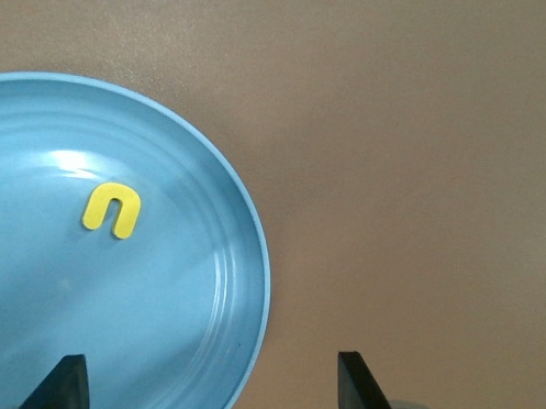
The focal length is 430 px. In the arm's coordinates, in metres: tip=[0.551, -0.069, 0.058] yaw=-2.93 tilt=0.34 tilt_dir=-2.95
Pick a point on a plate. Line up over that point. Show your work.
Plate: at (216, 300)
Going straight down, the gripper lands at: (182, 310)
Error right in the image ≈ 0.017 m
Error up in the image ≈ 0.003 m
Image right, in the arm's axes = (cos(yaw), sin(yaw)) = (cos(-2.93), sin(-2.93)) = (-0.978, -0.210)
Image up, in the arm's axes = (-sin(yaw), cos(yaw)) = (0.210, -0.978)
Move = error right × image right + error up × image up = 0.017 × (-0.978, -0.210) + 0.003 × (0.210, -0.978) = (-0.016, -0.007) m
Goal = tip + move = (0.551, -0.069) + (-0.016, -0.007) = (0.535, -0.076) m
Distance to move = √((-0.016)² + (-0.007)²) = 0.017 m
Lined up to begin with (within 0.02 m)? 0.017 < 0.02, so yes
